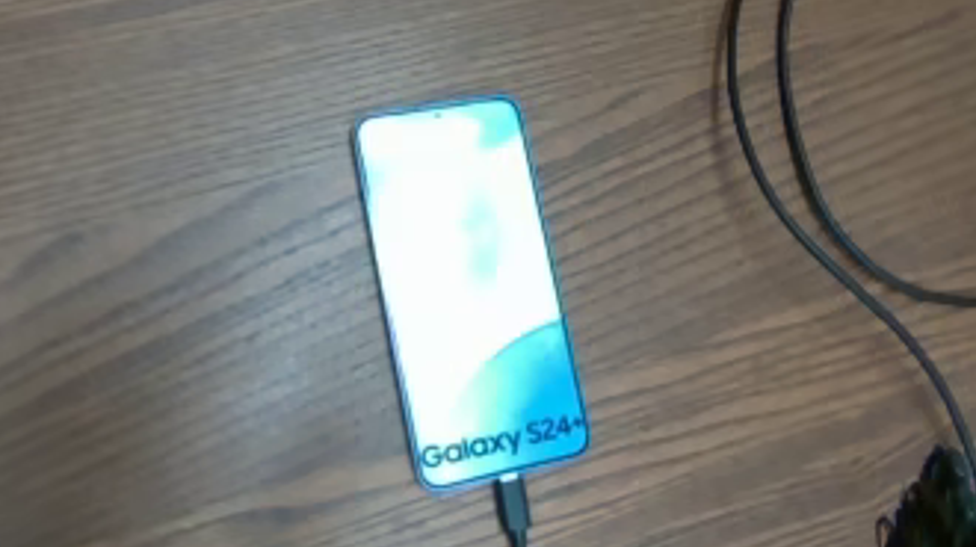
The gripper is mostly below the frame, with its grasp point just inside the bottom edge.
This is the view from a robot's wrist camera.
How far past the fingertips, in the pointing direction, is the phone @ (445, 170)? Approximately 30.4 centimeters
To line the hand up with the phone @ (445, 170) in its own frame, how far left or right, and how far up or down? 0.3 centimeters to the left / 10.4 centimeters down
